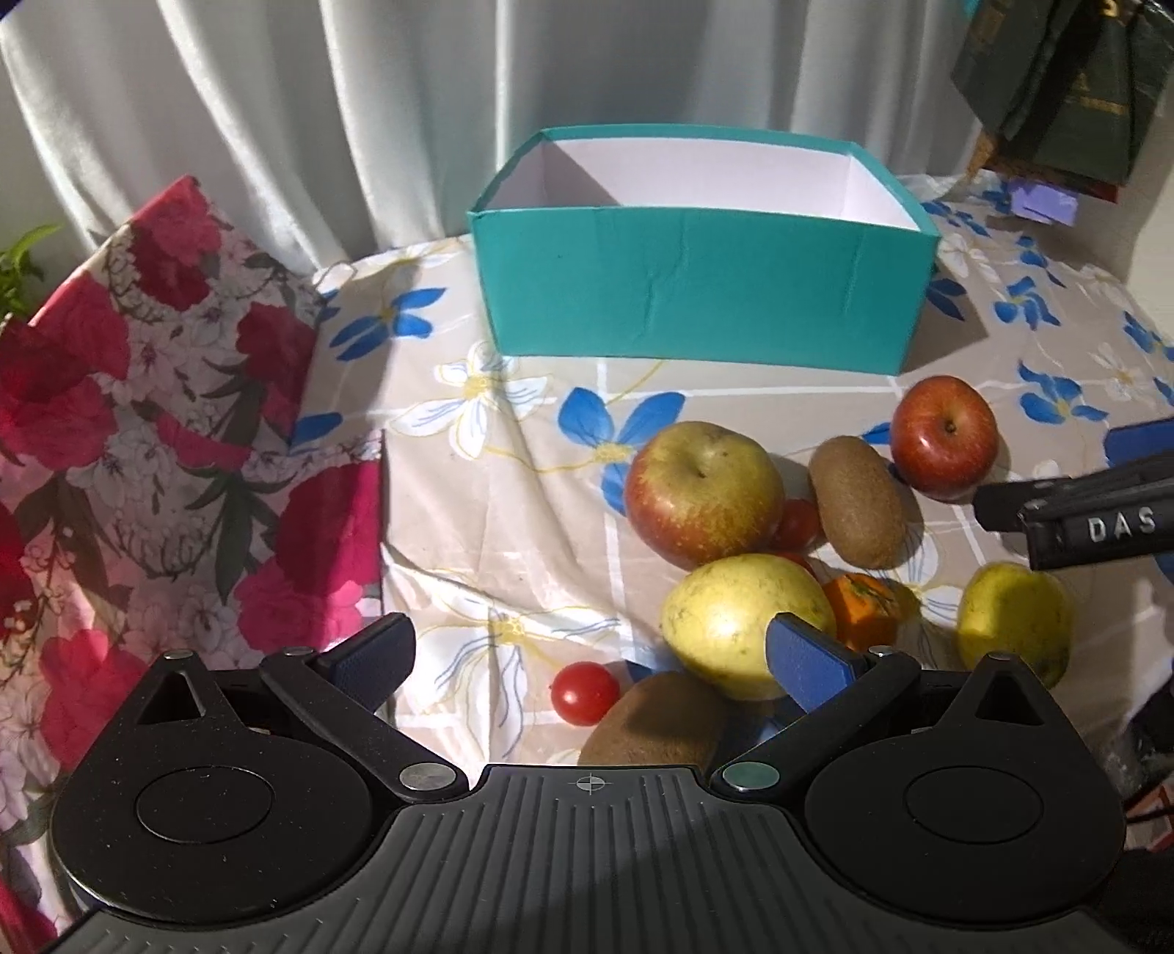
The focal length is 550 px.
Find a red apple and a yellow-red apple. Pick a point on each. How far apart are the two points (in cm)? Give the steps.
Red apple: pixel (944, 438), depth ≈ 23.6 cm
Yellow-red apple: pixel (704, 494), depth ≈ 21.4 cm
Offset across the image ≈ 13.8 cm
Depth offset = 23.6 - 21.4 = 2.2 cm
Total distance = √(offset across the image² + depth offset²) = √(13.8² + 2.2²) = 14.0 cm
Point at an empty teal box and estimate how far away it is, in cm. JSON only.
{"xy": [700, 290], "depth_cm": 30.8}
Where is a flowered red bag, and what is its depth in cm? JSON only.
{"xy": [147, 439], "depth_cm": 24.1}
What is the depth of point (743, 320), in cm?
31.9
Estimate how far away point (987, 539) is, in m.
0.245
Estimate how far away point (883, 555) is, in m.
0.225
